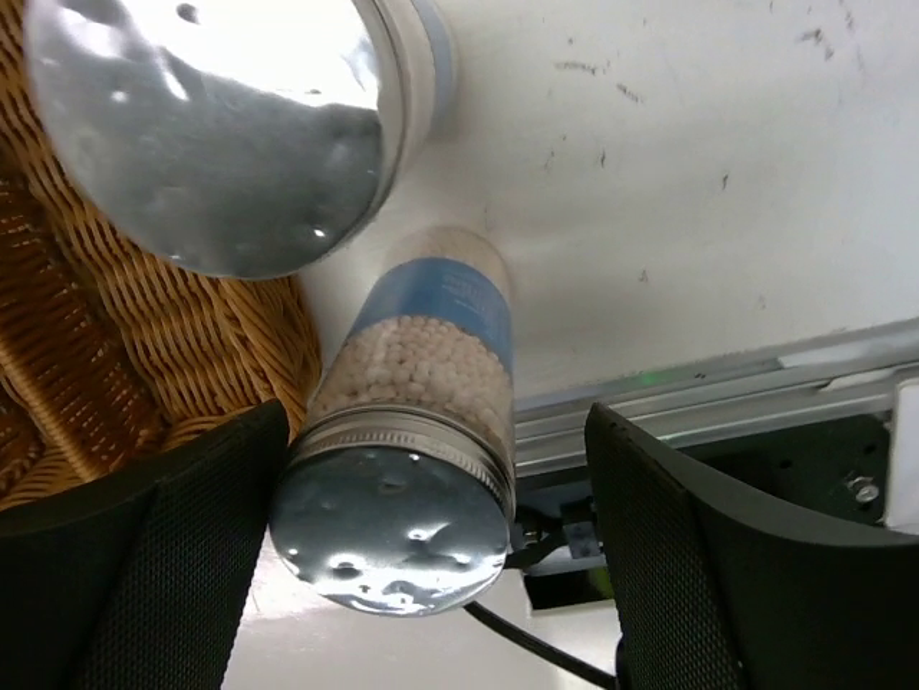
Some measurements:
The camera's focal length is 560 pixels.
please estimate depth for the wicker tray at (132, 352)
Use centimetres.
about 27.3 centimetres

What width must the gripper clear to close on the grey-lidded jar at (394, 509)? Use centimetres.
about 5.0 centimetres

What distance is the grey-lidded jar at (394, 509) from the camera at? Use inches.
about 4.8 inches

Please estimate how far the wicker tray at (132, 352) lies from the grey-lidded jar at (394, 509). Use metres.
about 0.213 metres

